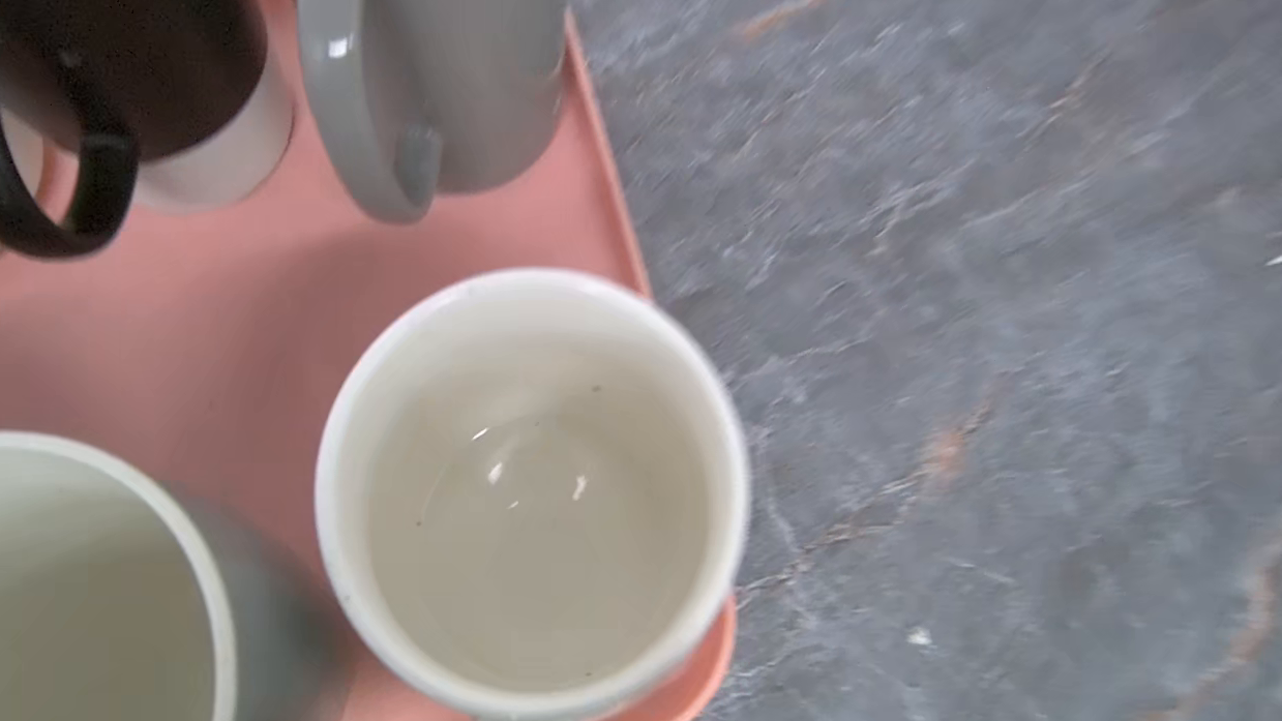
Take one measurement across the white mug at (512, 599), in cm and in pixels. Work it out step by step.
Real span ≈ 7.2 cm
Endpoints: (378, 658), (751, 496)
Span in pixels = √((751 − 378)² + (658 − 496)²) = 407 px
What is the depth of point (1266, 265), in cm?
26.0
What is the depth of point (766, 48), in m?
0.267
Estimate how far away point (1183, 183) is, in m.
0.266
